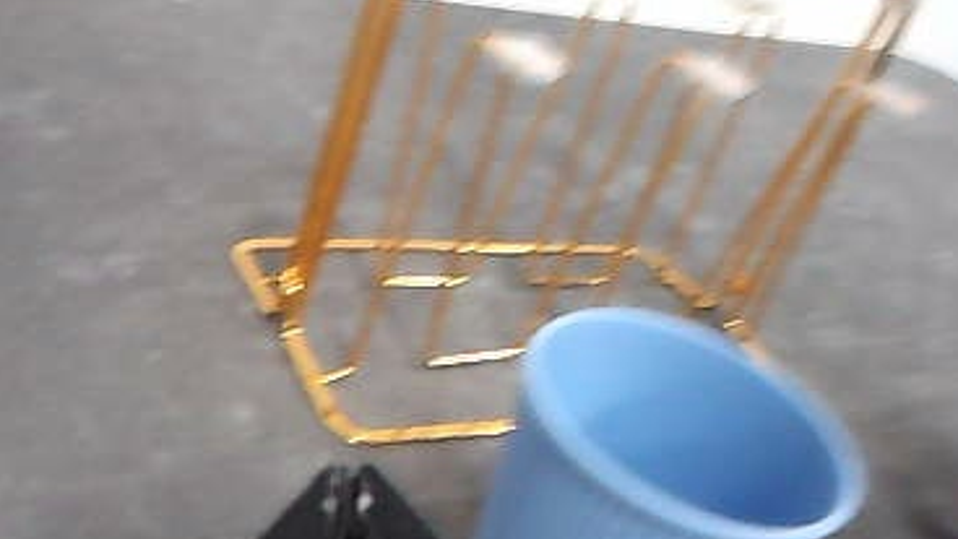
**How far is the cup near [672, 475] in front of your fingers, counting only the direction they point in inches? Digits only.**
6.9

**which way to nudge the arm for the cup near [672, 475], left or right**
right

